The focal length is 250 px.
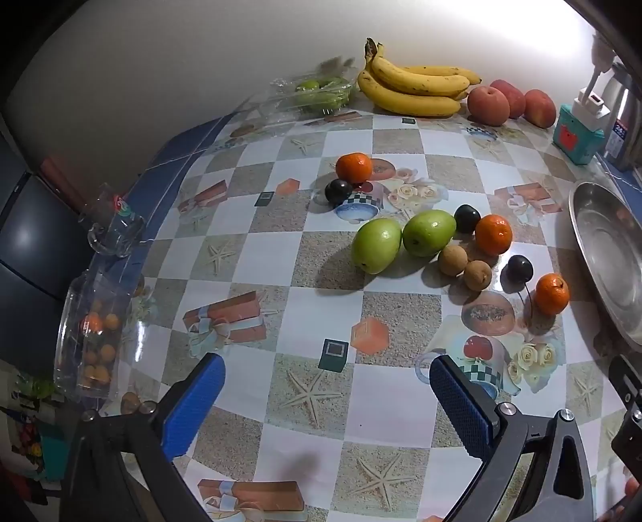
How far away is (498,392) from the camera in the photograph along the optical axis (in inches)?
5.70

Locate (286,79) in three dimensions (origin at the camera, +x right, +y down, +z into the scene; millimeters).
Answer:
(-81, -426, 383)

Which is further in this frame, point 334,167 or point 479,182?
point 334,167

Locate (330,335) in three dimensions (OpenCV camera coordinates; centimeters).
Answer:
(0.4, 4.3, 19.6)

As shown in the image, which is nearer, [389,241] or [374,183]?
[389,241]

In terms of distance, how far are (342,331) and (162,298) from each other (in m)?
0.225

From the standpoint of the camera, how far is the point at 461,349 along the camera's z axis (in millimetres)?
167

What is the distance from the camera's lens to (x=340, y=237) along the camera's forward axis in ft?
0.776

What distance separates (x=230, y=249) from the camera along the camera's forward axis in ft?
0.863

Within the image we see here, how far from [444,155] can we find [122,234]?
0.506 m

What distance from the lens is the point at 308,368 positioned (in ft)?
0.617

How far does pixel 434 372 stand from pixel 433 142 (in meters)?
0.298

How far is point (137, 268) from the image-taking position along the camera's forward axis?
0.976ft

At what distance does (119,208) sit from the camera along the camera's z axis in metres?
0.278

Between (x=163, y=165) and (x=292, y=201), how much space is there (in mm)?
423

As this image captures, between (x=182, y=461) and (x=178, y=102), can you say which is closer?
(x=182, y=461)

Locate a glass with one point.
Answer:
(114,225)

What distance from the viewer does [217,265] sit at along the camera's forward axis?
0.258 metres
